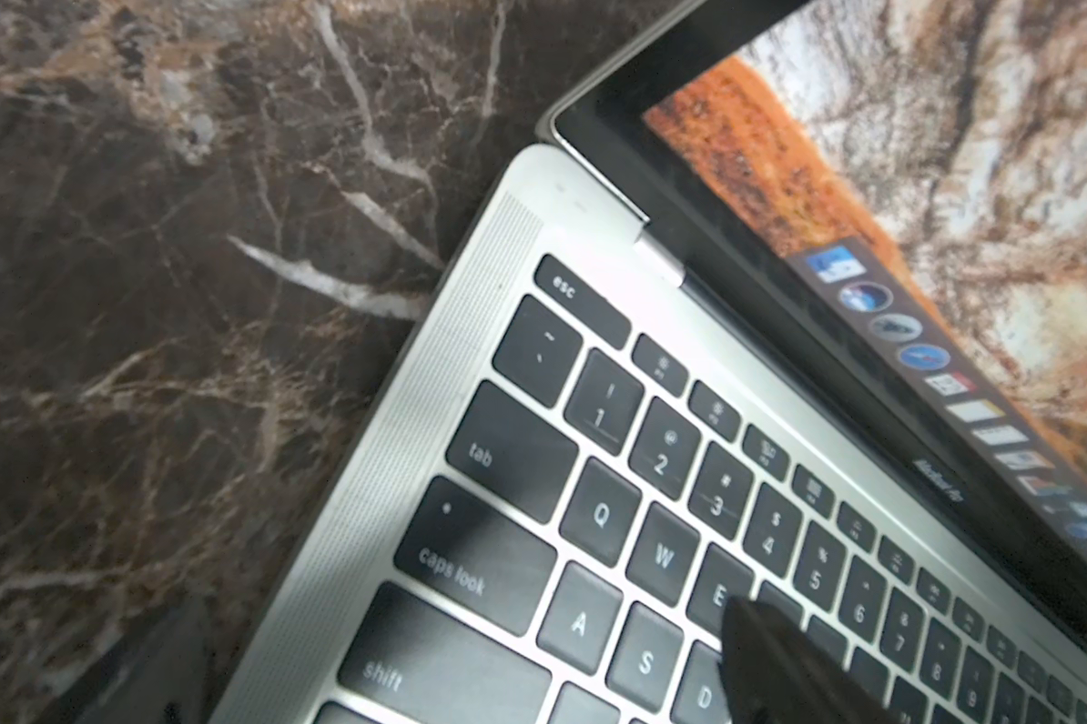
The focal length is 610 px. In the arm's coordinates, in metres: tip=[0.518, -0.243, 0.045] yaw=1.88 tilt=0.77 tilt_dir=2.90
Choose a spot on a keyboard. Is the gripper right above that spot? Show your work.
Keyboard: pixel (610, 505)
Spot straight below the gripper: (425, 594)
Offset right in the picture ~ 0.042 m
Offset up in the picture ~ 0.011 m
Picture right, in the arm's axes = (cos(yaw), sin(yaw)) = (cos(1.88), sin(1.88)) = (-0.304, 0.953)
Picture up, in the arm's axes = (-sin(yaw), cos(yaw)) = (-0.953, -0.304)
Move = offset right * picture right + offset up * picture up = 0.042 * (-0.304, 0.953) + 0.011 * (-0.953, -0.304) = (-0.023, 0.037) m
Goal = tip + move = (0.518, -0.243) + (-0.023, 0.037) = (0.495, -0.206) m
Length of the move = sqrt((-0.023)**2 + 0.037**2) = 0.044 m
Lined up (within 0.02 m)? 0.044 >= 0.02, so no
